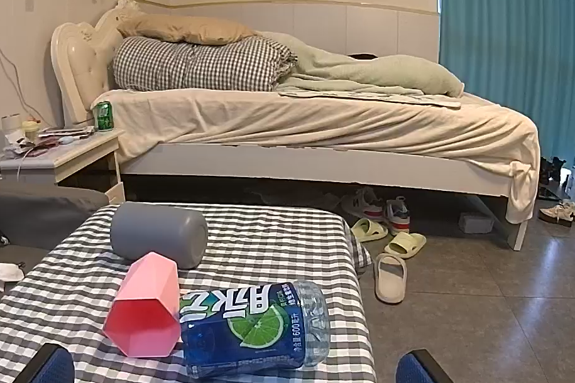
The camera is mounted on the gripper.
<question>Is the blue bottle @ x=274, y=326 too wide to fit between gripper fingers opened all the way to 3 cm? Yes or no?</question>
<answer>Yes</answer>
<question>Which horizontal direction does the blue bottle @ x=274, y=326 take toward the pink cup @ x=141, y=323 in this image, right or left?</question>
<answer>Left</answer>
